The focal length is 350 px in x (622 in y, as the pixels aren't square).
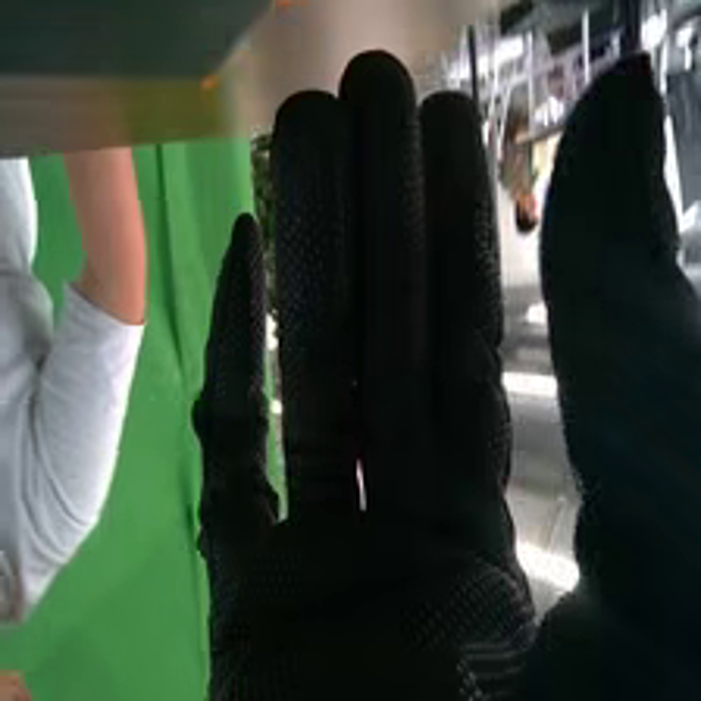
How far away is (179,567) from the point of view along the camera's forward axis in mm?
1275

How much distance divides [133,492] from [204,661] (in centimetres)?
46.2

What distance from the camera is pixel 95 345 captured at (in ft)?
1.552

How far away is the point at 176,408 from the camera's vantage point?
1234 millimetres

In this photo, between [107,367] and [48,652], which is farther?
[48,652]

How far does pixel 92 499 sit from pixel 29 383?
121 mm

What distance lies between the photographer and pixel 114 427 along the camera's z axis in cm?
51.1

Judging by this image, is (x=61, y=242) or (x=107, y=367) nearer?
(x=107, y=367)

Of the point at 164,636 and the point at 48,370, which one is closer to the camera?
the point at 48,370

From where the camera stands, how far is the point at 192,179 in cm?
122.8

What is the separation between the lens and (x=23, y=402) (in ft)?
1.574

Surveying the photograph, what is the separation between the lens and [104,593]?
3.786 feet

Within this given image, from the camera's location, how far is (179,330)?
3.974 feet

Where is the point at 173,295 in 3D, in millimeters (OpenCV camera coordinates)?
(-610, -100, 1192)

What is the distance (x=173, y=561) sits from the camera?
49.78 inches

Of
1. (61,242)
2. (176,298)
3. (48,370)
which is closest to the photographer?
(48,370)

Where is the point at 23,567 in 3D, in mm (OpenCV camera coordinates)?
(-461, 173, 490)

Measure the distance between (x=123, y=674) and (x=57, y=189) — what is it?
91.2cm

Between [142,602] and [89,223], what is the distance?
1.048 metres

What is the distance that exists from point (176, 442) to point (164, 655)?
1.464 feet

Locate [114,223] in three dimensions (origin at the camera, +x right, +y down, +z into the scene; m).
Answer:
(-0.318, -0.093, 0.465)

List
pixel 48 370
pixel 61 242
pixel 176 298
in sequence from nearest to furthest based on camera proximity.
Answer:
pixel 48 370, pixel 61 242, pixel 176 298

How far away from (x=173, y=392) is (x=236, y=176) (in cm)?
47.5
